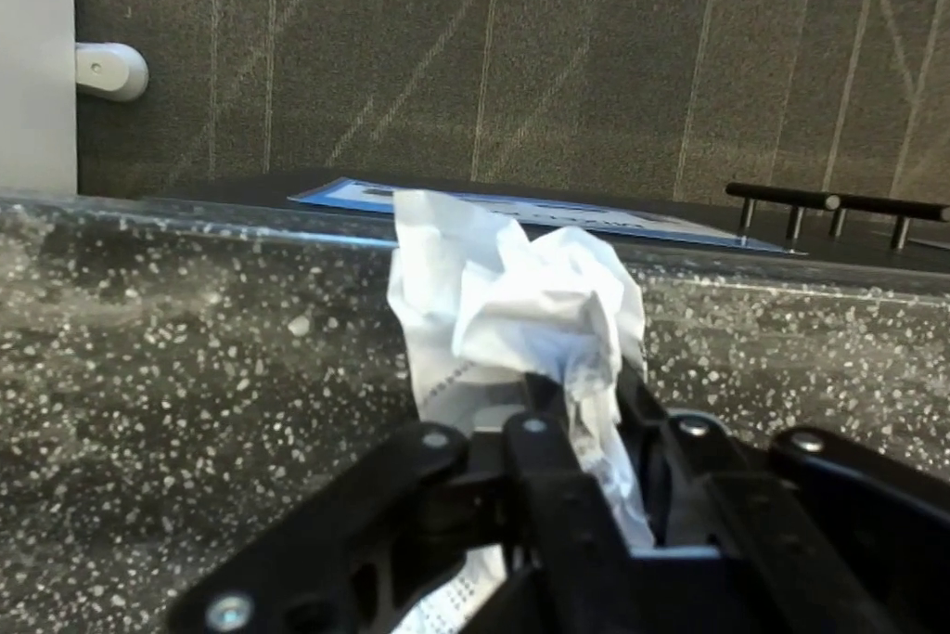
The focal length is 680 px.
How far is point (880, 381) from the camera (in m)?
0.189
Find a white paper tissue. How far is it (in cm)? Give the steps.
Location: (513, 305)
Endpoints: (411, 374), (642, 365)
Apparent span = √((642 − 411)² + (374 − 365)²) = 231 px
True span ≈ 5.8 cm
Depth = focal length × true span ÷ apparent span = 680 × 5.8 ÷ 231 = 17.1 cm
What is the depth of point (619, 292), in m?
0.166
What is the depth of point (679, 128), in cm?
101.9
